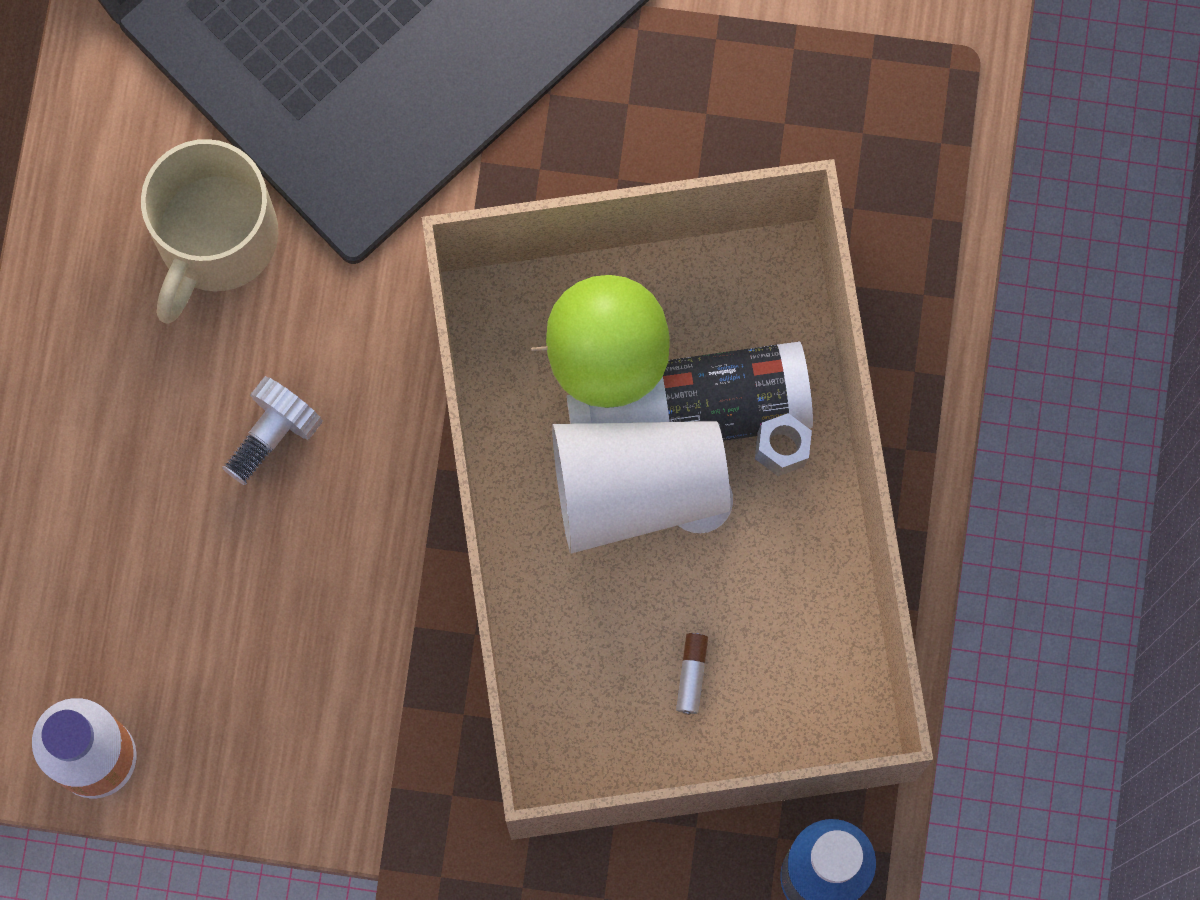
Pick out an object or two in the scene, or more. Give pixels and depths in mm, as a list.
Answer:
- nut (789, 430): 2189 mm
- bottle (719, 392): 2190 mm

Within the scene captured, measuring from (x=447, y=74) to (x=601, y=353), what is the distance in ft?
0.874

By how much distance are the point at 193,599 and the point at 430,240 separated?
0.287 m

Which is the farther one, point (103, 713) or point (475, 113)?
point (475, 113)

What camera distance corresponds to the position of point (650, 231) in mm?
2240

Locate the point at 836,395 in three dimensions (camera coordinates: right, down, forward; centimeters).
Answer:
(15.4, -3.5, 224.7)

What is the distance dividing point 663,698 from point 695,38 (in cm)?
44.3

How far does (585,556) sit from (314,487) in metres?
0.182

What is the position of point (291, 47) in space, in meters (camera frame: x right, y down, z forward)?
(-0.204, -0.267, 2.288)

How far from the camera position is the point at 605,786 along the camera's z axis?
86.45 inches

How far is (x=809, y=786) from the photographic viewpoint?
2.133m

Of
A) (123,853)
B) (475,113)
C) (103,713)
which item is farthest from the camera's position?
(123,853)

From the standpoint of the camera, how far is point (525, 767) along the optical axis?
2198 millimetres

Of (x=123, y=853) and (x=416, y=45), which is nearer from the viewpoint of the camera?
(x=416, y=45)

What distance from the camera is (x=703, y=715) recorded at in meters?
2.205

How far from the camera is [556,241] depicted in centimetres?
223.1

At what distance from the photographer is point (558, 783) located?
219.6 centimetres

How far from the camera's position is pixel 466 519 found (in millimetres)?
2112
